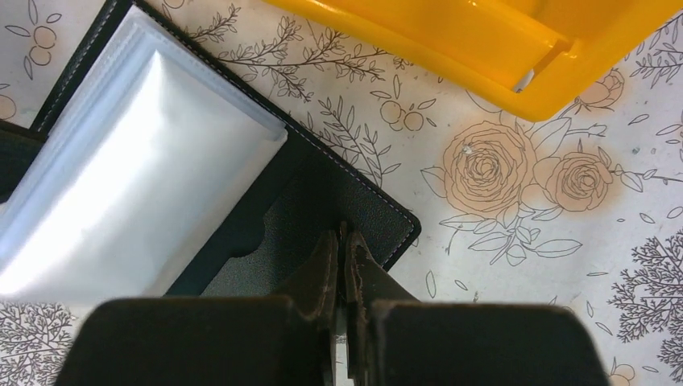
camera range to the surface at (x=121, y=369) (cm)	3
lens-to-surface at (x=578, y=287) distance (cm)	16
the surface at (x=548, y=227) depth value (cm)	15
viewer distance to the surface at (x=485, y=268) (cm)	16
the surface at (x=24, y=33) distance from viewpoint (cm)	15
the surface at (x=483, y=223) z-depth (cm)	15
